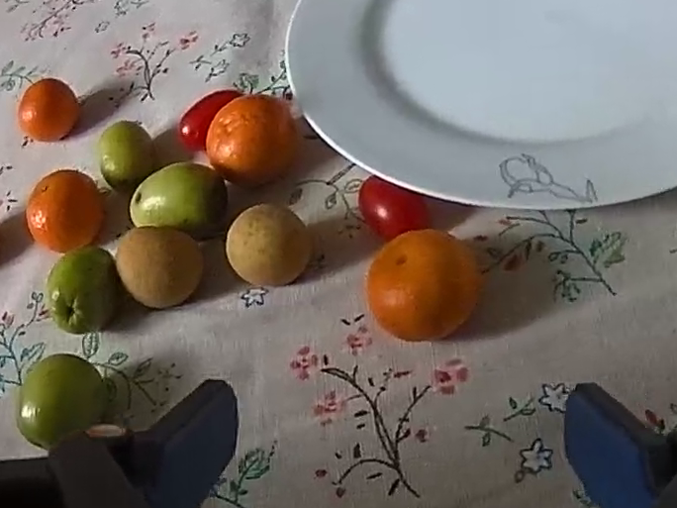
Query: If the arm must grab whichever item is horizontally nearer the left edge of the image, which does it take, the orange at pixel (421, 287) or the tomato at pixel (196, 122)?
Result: The tomato.
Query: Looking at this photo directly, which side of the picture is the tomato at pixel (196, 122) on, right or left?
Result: Left.
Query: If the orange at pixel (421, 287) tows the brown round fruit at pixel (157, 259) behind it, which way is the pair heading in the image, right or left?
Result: Right.
